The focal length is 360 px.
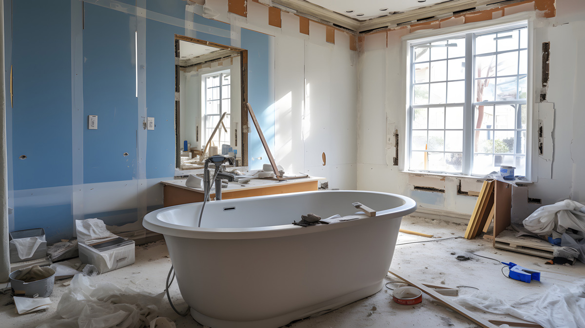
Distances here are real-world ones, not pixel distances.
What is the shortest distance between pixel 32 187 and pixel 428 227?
3880 mm

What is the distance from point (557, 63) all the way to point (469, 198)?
1.66 metres

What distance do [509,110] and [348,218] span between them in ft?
9.90

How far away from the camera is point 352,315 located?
81.8 inches

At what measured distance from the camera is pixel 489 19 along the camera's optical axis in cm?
404

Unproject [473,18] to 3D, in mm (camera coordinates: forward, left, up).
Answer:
(4160, -2115, 1697)

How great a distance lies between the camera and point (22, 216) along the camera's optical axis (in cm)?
263

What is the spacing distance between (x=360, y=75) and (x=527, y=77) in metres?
2.11

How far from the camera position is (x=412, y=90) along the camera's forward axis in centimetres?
476

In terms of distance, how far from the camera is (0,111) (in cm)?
231

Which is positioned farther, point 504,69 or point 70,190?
point 504,69

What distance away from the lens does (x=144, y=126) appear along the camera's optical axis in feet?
10.6

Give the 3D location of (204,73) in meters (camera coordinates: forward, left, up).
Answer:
(3.60, 0.88, 0.91)

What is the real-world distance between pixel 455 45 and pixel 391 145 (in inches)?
57.4

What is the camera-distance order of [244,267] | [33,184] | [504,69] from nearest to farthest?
[244,267] → [33,184] → [504,69]

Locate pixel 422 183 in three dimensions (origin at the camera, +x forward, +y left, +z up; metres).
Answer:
(4.64, -1.69, -0.25)

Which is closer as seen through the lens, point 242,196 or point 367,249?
point 367,249

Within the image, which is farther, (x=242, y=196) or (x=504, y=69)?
(x=504, y=69)

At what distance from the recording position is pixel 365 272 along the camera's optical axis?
2223 mm

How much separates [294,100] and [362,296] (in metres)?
2.76

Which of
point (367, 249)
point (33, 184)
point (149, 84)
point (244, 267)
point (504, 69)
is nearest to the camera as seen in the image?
point (244, 267)

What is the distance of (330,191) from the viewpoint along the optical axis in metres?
3.03

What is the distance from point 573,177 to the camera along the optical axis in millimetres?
3527
